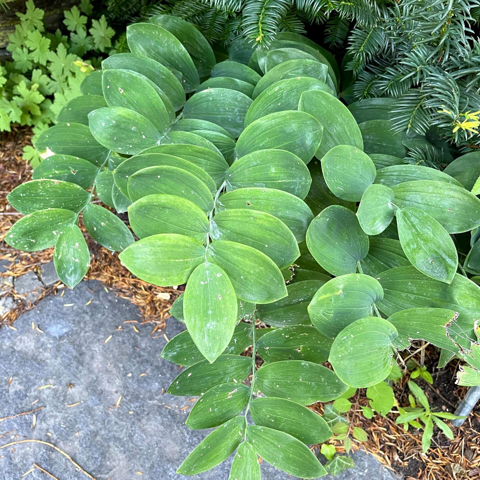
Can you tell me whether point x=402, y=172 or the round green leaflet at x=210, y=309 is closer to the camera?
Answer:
the round green leaflet at x=210, y=309
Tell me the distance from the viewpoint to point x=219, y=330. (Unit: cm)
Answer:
60.3 centimeters
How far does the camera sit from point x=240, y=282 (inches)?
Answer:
24.7 inches
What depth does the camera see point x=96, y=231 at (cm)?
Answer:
80.0 centimeters
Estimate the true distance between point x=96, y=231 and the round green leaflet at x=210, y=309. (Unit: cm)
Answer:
26.1 centimeters
